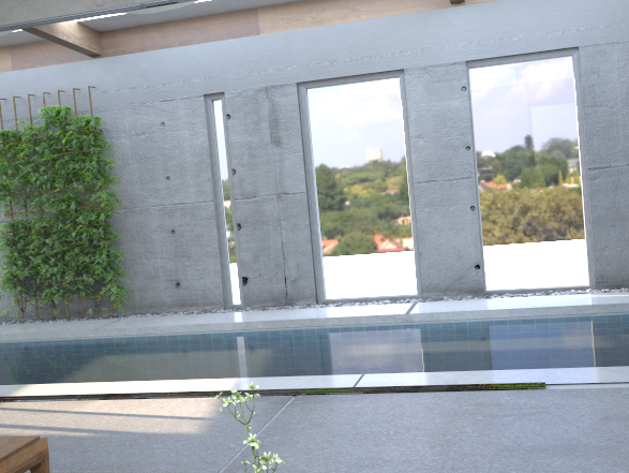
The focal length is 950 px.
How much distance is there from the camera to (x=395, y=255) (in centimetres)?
1055

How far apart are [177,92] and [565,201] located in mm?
4420

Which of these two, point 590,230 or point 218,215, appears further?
point 218,215

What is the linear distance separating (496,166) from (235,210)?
2.92 metres

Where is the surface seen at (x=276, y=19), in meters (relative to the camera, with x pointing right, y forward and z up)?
(-0.42, 10.63, 2.42)

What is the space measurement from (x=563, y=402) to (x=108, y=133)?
6.99m

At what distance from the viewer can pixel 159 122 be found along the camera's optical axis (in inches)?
431

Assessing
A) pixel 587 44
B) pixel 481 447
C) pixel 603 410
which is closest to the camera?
pixel 481 447

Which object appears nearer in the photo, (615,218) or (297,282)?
(615,218)

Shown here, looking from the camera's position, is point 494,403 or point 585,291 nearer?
point 494,403

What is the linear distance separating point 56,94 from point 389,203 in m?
4.18

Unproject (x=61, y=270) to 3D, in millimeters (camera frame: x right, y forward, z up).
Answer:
(-3013, 11123, -408)

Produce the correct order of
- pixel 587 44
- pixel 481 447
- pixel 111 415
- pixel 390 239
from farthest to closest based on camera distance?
pixel 390 239
pixel 587 44
pixel 111 415
pixel 481 447

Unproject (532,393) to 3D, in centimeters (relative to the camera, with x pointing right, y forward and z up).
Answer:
(133, 599, -97)

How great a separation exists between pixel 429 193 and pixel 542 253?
1.33m

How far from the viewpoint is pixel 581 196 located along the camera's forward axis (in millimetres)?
10080

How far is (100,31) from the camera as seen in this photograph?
11093 mm

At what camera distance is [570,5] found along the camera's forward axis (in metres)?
9.88

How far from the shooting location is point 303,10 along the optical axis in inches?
416

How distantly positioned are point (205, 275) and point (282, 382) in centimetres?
427

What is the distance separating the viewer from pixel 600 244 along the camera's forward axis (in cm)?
1001

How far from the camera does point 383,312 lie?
9.70 m

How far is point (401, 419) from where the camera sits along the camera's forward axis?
18.3 feet
